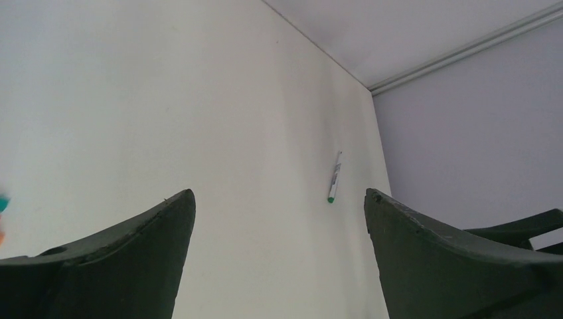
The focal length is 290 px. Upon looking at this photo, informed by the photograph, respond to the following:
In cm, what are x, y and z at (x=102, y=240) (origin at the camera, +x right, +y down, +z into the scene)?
(-5.3, 2.3, 8.3)

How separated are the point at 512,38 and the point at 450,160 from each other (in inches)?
13.18

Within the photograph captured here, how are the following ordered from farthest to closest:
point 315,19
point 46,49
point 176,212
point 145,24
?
point 315,19 → point 145,24 → point 46,49 → point 176,212

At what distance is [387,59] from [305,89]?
347 mm

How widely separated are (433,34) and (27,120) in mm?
799

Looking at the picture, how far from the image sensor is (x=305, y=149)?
0.513m

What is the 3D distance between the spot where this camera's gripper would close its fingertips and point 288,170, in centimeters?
30.9

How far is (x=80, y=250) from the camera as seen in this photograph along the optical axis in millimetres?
73

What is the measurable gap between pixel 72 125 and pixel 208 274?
7.59 inches

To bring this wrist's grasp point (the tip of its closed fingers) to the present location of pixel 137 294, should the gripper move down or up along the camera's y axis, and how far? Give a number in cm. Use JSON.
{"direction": "down", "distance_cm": 2.5}

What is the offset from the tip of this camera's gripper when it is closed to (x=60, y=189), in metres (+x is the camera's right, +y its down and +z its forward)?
(-0.176, 0.005, 0.076)

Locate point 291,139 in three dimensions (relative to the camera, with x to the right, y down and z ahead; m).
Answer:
(0.015, -0.035, 0.487)

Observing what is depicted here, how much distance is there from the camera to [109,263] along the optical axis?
76mm

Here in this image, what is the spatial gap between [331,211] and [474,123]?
1.626 feet

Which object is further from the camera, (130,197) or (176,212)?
(130,197)

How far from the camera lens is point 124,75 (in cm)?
29.0

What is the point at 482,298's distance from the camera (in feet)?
0.203

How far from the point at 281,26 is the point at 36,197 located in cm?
49.1

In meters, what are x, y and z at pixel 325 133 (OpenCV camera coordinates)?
(0.087, -0.056, 0.583)

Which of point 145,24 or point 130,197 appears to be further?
point 145,24

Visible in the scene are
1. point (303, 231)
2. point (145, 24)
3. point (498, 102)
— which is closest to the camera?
point (145, 24)

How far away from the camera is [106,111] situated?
268 mm

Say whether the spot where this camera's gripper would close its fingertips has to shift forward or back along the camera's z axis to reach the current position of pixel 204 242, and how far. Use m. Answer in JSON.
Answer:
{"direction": "forward", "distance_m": 0.161}

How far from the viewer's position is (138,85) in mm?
299

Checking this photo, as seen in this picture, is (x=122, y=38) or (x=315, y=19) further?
(x=315, y=19)

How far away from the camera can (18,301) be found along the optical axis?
0.054m

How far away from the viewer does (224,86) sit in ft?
1.299
